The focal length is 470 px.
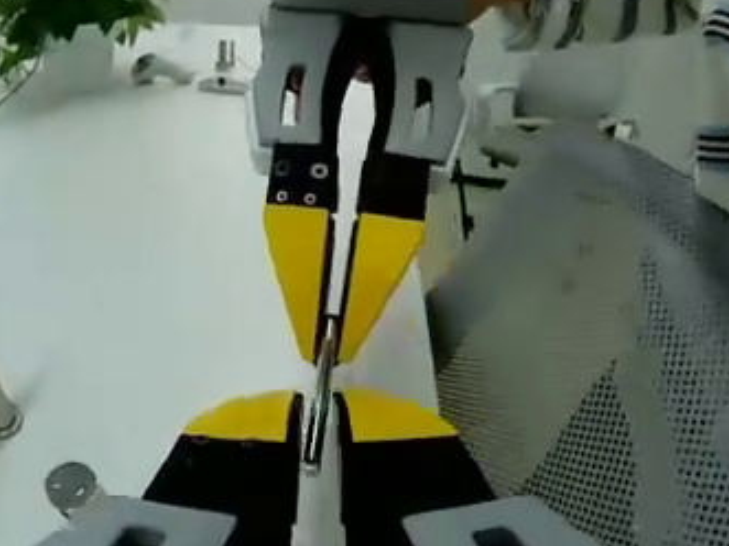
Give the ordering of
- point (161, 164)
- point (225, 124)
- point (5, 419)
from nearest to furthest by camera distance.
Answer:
point (5, 419) → point (161, 164) → point (225, 124)

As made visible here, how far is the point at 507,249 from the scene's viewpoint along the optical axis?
293 millimetres

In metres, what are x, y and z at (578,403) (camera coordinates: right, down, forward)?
(0.114, 0.074, 0.226)

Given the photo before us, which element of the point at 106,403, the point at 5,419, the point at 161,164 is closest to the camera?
the point at 5,419

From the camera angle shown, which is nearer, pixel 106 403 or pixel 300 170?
pixel 300 170

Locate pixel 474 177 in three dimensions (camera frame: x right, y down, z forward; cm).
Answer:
(58.5, -48.6, 237.0)

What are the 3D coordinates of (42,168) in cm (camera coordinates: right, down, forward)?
(-35.8, -10.4, 42.2)

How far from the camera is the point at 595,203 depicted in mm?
243

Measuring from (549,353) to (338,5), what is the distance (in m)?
0.213

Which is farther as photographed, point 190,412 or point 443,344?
point 443,344

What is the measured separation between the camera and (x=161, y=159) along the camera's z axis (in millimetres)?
478

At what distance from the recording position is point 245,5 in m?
1.982

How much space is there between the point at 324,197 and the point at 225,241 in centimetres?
24.5

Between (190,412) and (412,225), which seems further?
(190,412)

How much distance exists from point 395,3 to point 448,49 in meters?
0.026

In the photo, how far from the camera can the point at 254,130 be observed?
0.478 ft

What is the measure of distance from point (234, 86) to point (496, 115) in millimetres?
1442

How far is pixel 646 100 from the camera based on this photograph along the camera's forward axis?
1.832m

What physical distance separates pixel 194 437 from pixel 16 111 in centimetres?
76.7

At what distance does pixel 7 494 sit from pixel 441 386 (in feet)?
0.848

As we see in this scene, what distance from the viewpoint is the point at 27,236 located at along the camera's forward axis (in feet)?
1.040

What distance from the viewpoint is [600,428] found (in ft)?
0.673

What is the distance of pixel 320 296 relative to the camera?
0.137 meters
